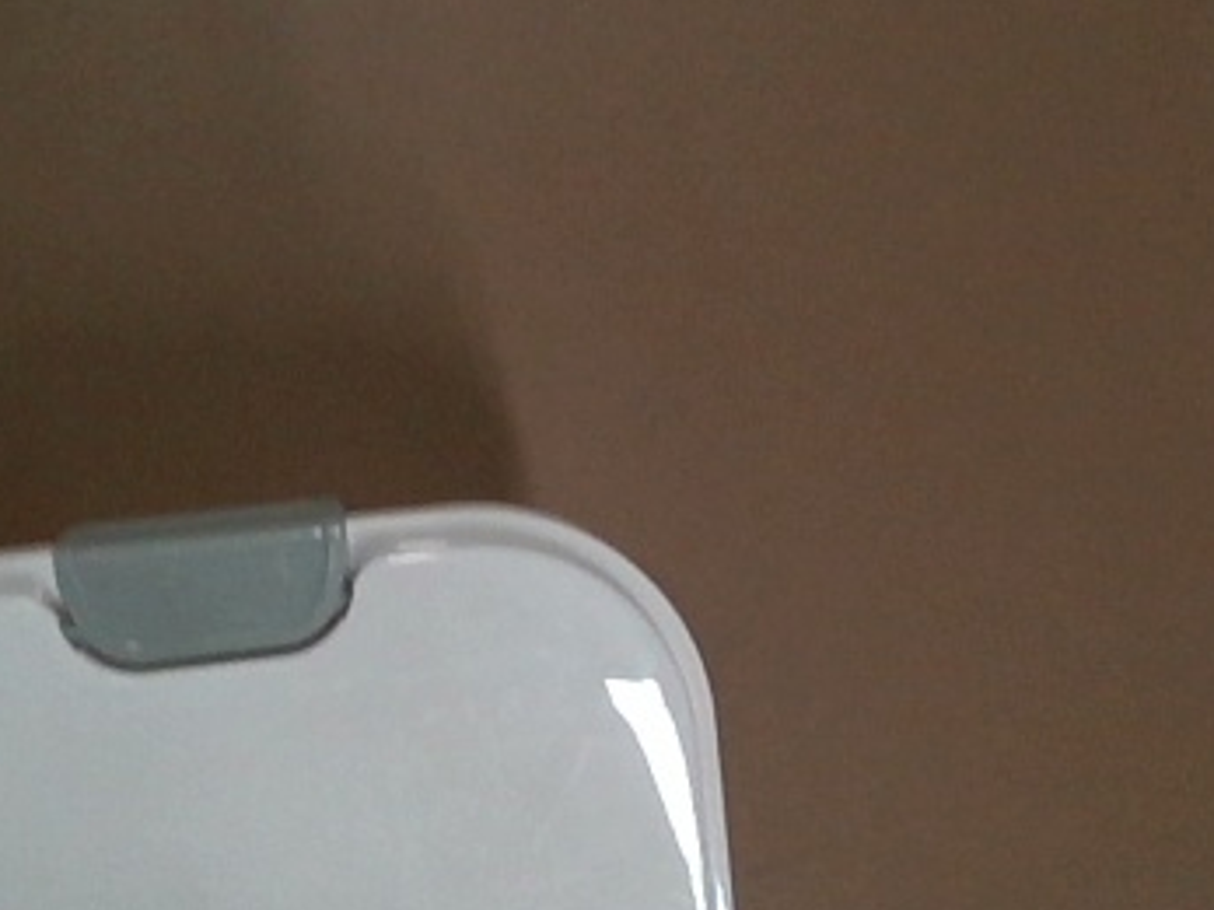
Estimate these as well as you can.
For a two-finger grasp, how wide is the grey clip at [208, 586]? Answer in centimeters. Digits only. Answer: 3.2
Give the true size of the grey clip at [208, 586] along its longest axis. Answer in centimeters. Digits only. Answer: 6.2
What's the camera depth reading for the grey clip at [208, 586]? Answer in centimeters. Digits only. Answer: 30.5
